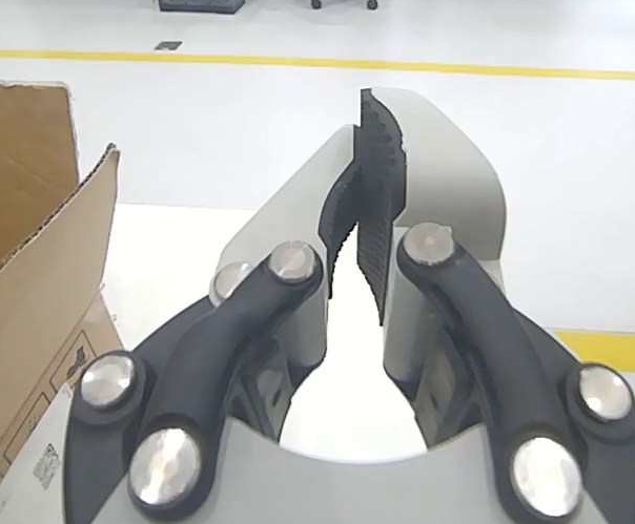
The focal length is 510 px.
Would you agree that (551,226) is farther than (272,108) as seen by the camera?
No

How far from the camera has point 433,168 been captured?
3.95 inches

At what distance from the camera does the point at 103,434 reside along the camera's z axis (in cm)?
7.6

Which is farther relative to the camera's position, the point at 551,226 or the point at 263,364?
the point at 551,226

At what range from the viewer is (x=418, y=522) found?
0.205ft

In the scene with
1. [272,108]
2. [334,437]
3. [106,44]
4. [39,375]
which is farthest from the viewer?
[106,44]

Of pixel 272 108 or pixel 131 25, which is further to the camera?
pixel 131 25

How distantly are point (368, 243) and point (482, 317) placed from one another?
5.2 cm

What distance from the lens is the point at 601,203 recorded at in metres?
1.437

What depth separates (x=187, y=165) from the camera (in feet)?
5.592

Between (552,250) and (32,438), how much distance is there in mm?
1288

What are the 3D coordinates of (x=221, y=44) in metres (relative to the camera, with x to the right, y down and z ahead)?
(-0.517, -1.076, 2.432)

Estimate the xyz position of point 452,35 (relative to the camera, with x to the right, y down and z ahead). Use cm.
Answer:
(68.3, -116.0, 241.9)

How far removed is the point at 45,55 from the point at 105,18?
522 millimetres

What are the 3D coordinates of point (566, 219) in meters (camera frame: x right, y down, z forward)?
(0.699, -0.104, 1.397)

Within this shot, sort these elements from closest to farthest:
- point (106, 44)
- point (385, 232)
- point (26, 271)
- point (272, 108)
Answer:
point (385, 232)
point (26, 271)
point (272, 108)
point (106, 44)

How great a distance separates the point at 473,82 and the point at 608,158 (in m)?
0.683

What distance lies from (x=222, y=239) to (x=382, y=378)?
0.785ft

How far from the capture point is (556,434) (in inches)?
2.60

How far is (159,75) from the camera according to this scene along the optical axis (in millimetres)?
2187

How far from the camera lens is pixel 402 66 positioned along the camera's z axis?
2.176 meters

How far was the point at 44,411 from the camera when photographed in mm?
288
